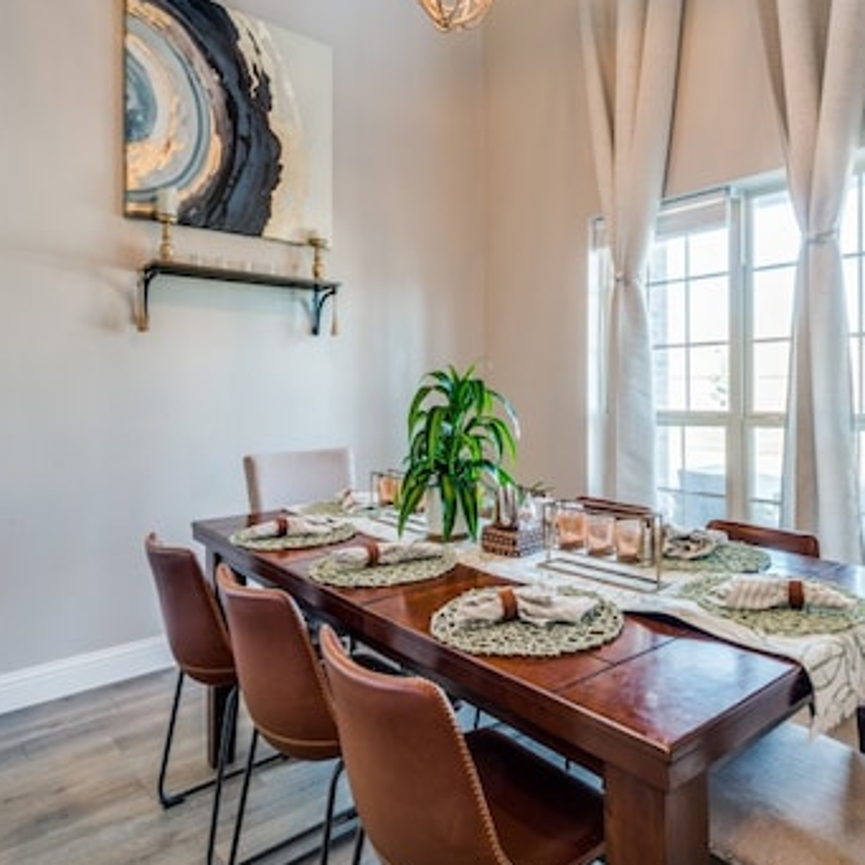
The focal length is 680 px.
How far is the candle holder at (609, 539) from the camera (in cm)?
174.4
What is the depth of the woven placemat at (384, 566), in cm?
168.1
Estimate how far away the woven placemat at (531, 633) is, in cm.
126.2
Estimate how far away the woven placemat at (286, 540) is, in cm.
198.5
